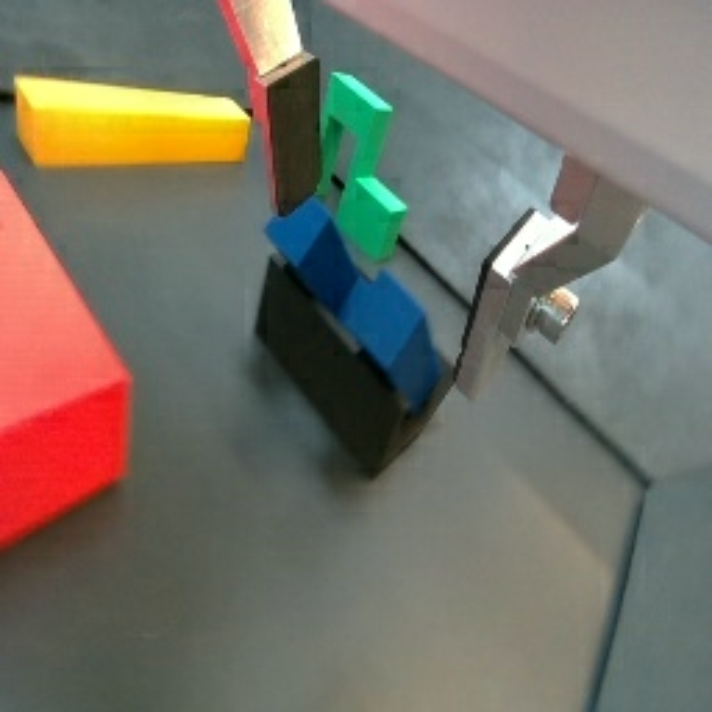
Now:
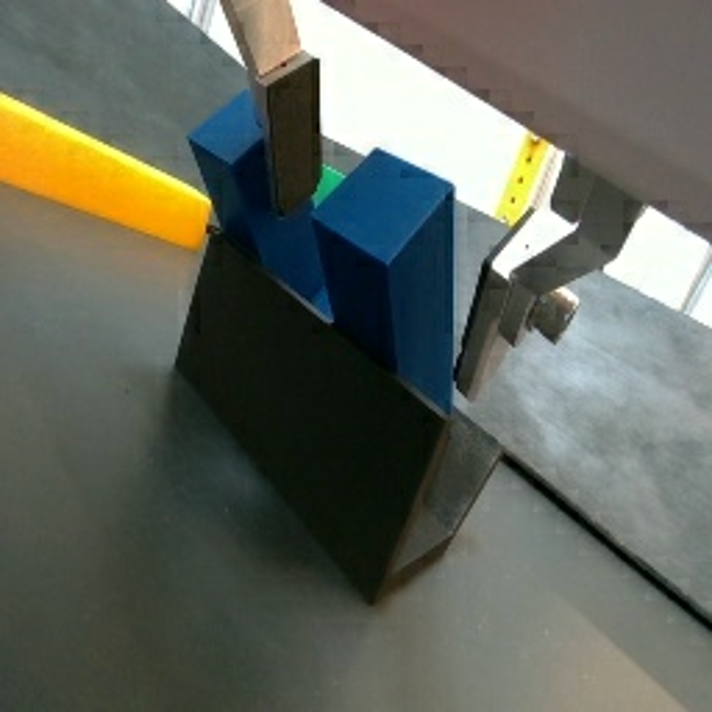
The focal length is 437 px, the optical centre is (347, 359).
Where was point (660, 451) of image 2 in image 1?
[607, 324]
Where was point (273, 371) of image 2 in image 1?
[316, 354]
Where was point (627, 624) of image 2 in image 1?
[537, 460]
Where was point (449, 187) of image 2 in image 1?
[407, 295]
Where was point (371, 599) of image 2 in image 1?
[371, 475]
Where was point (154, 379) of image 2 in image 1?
[246, 349]
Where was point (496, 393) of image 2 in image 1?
hidden
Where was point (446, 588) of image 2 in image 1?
[416, 460]
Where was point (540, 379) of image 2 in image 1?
hidden
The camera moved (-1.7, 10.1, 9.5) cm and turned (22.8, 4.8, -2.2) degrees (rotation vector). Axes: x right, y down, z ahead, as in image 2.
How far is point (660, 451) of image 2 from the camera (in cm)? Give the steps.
Match in image 1: (607, 324)
Lens distortion: small, but non-square pixels can throw off triangulation
Depth: about 31.9 cm
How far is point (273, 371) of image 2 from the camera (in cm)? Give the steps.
Match in image 1: (316, 354)
Lens distortion: small
With the camera's turn undone = (316, 354) rotated by (-22.8, -4.8, 2.2) degrees = (271, 536)
Shift in y = 536 - 371 = 165 px
Pixels from centre = 536 - 359 = 177 px
Depth = (focal length * move down - pixels from centre * move ahead) / shift = (437 * 10.1 - 177 * 9.5) / 165 = (4413.7 - 1681.5) / 165 = 2732.2 / 165 = 16.6 cm
